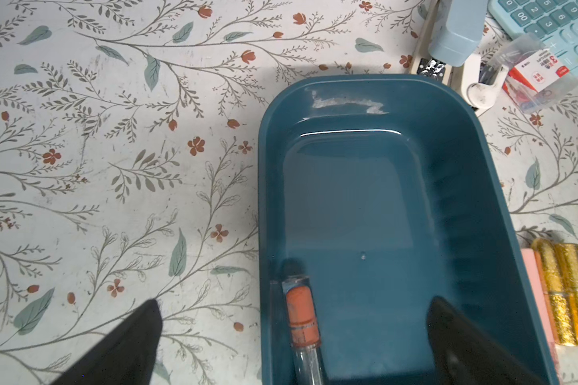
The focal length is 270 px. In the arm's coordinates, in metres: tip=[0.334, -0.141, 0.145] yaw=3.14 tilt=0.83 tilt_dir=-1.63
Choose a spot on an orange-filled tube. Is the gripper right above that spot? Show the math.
Orange-filled tube: pixel (302, 319)
Going straight down, the gripper lands at: (282, 289)
Gap right in the image ~ 0.015 m
Gap up in the image ~ -0.018 m
Image right, in the arm's axes = (cos(yaw), sin(yaw)) = (cos(3.14), sin(3.14)) = (-1.000, 0.002)
Image up, in the arm's axes = (-sin(yaw), cos(yaw)) = (-0.002, -1.000)
Move = gap right * image right + gap up * image up = 0.015 * (-1.000, 0.002) + (-0.018) * (-0.002, -1.000) = (-0.015, 0.018) m
New position = tip + move = (0.334, -0.141) + (-0.015, 0.018) = (0.319, -0.123) m
Length of the move = sqrt((-0.015)**2 + 0.018**2) = 0.023 m
Lined up (within 0.02 m)? 0.023 >= 0.02, so no
